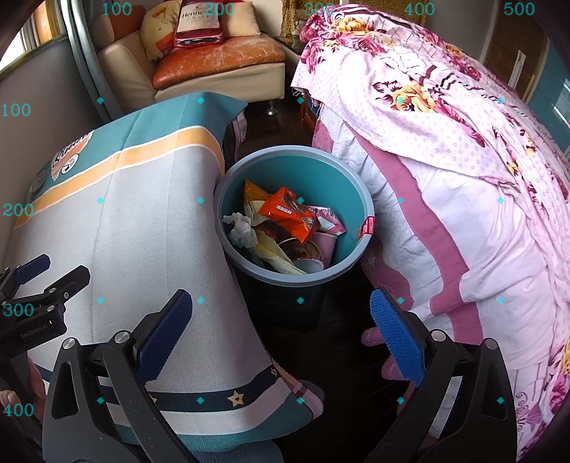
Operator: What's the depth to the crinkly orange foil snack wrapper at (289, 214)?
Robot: approximately 34.4cm
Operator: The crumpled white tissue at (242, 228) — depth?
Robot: approximately 29.8cm
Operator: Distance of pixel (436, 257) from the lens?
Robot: approximately 28.1cm
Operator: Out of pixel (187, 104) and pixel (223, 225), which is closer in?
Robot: pixel (223, 225)
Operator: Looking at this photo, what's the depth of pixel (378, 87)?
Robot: approximately 29.8cm
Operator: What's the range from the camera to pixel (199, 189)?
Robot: approximately 25.2cm
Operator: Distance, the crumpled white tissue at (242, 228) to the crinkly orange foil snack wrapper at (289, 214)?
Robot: approximately 8.2cm
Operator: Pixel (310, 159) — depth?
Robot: approximately 36.6cm
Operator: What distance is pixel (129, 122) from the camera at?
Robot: approximately 34.8cm
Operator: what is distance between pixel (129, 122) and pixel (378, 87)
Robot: approximately 50.3cm
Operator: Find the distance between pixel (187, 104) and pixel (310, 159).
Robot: approximately 27.0cm
